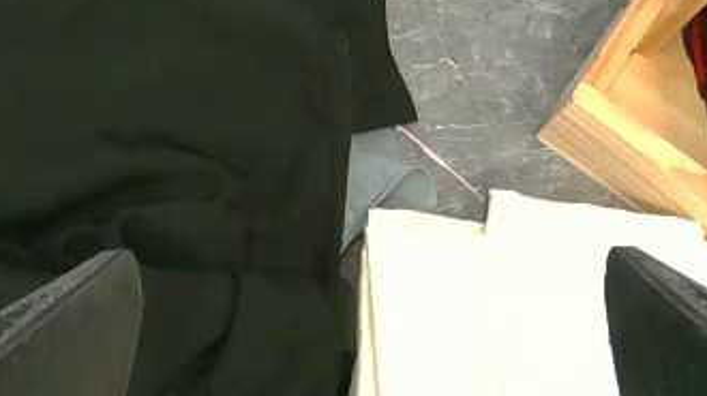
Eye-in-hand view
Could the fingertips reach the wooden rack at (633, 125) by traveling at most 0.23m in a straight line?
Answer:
no
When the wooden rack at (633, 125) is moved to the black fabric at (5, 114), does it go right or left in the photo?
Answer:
left
